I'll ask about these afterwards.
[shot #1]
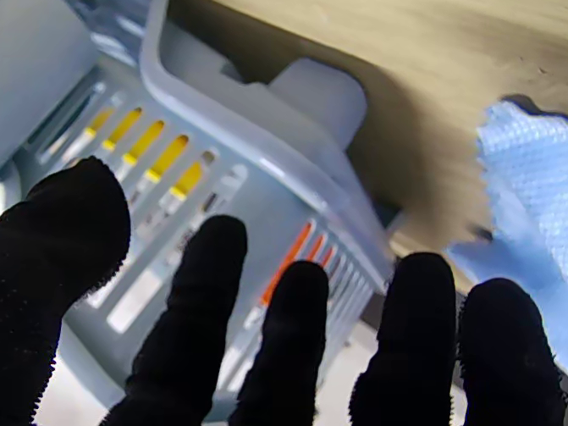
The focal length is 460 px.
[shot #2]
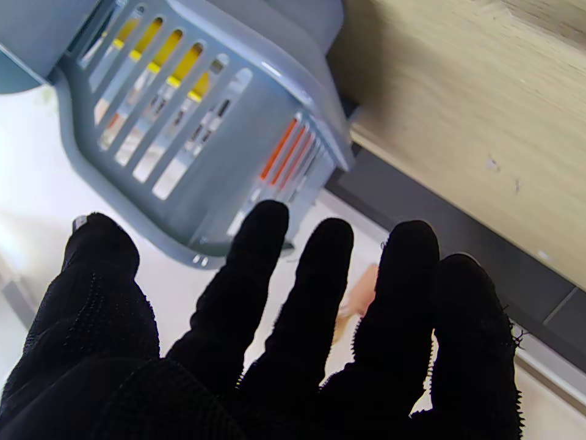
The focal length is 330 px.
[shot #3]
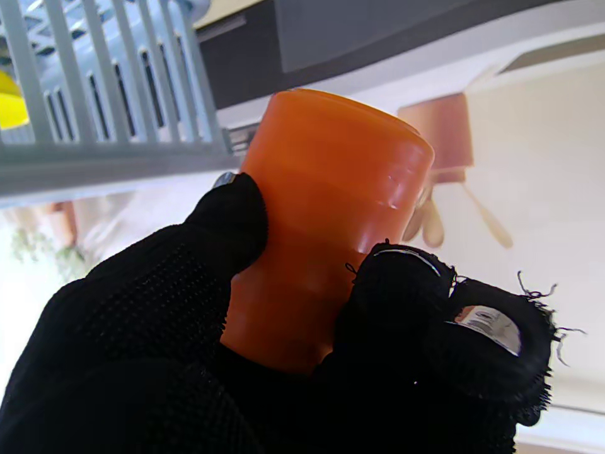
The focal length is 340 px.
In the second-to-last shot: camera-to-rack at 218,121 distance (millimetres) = 213
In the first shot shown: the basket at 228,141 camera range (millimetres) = 223
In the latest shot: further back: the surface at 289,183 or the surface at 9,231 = surface at 9,231
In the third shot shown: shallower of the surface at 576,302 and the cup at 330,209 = cup at 330,209
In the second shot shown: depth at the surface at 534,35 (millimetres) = 156
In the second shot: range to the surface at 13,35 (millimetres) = 192
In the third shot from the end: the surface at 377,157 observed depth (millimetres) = 329
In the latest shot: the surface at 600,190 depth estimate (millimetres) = 334
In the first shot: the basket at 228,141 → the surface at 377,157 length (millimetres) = 140
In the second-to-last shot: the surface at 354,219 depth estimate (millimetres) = 625
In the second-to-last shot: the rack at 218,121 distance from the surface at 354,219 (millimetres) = 445
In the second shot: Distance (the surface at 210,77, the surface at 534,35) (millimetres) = 170
